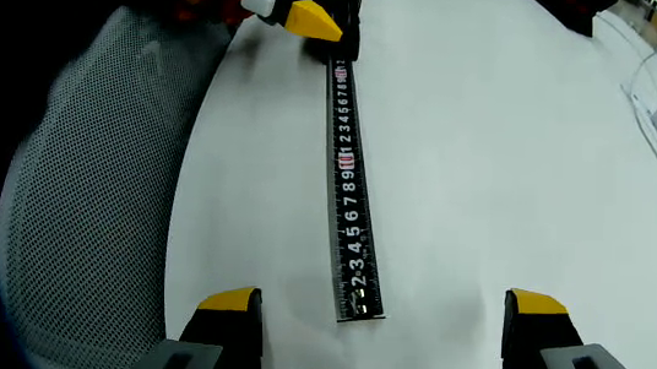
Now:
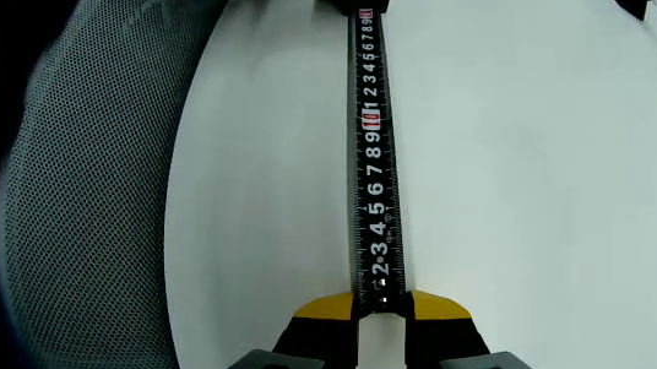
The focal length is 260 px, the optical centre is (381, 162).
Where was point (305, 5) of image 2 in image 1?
[291, 57]
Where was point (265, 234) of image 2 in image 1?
[257, 250]
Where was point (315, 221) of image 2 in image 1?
[302, 235]
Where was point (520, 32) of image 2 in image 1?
[476, 65]
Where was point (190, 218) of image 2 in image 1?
[188, 240]
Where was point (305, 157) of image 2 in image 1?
[293, 183]
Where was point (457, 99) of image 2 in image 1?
[422, 127]
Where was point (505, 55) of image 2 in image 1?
[463, 86]
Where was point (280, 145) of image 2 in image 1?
[270, 174]
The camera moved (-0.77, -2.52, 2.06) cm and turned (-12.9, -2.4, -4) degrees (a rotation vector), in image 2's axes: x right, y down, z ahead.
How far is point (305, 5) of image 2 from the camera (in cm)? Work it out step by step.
In image 1: (291, 57)
Lens distortion: too large to triangulate
Depth by eye ≈ 19.0 cm
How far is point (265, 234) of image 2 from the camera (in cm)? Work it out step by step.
In image 1: (257, 250)
Lens distortion: too large to triangulate
Depth by eye ≈ 13.4 cm
